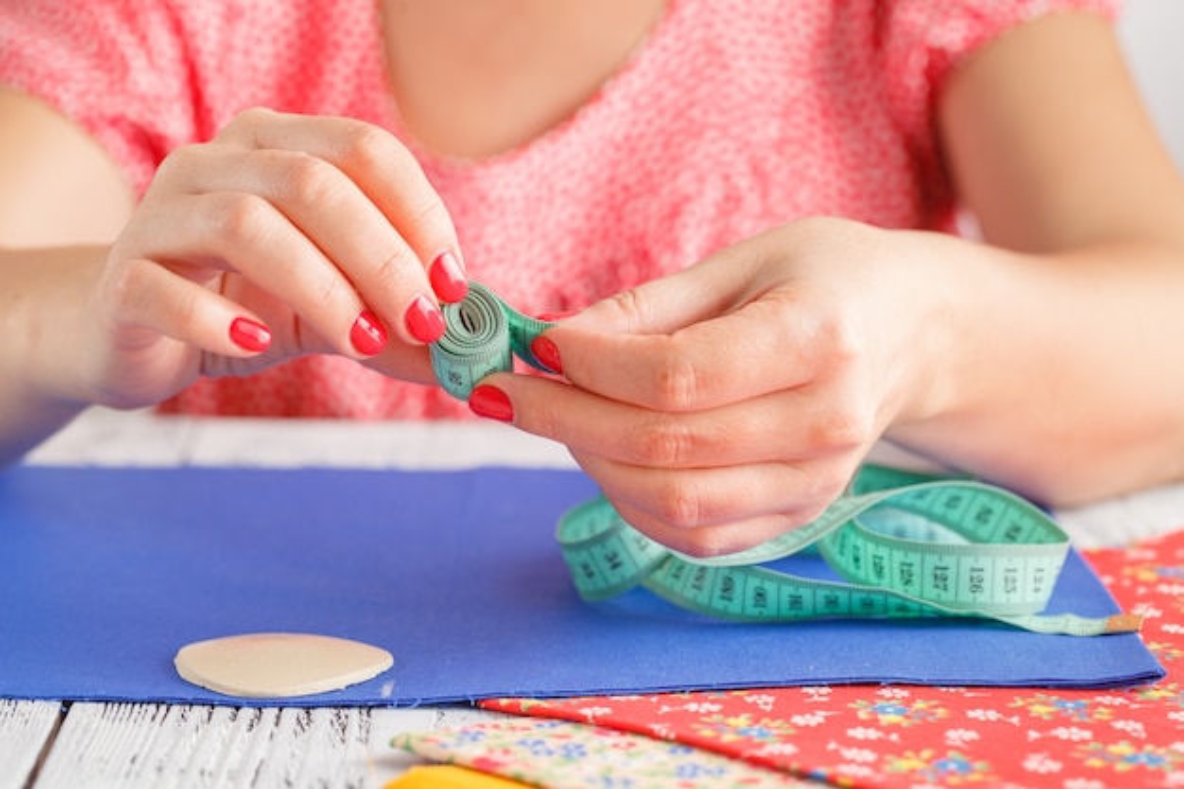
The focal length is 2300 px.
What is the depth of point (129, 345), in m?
0.707
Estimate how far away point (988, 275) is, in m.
0.729
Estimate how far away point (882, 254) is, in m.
0.669
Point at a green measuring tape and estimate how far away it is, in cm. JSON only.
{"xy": [857, 532], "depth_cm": 71.4}
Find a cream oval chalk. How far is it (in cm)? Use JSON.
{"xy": [278, 665], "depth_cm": 62.5}
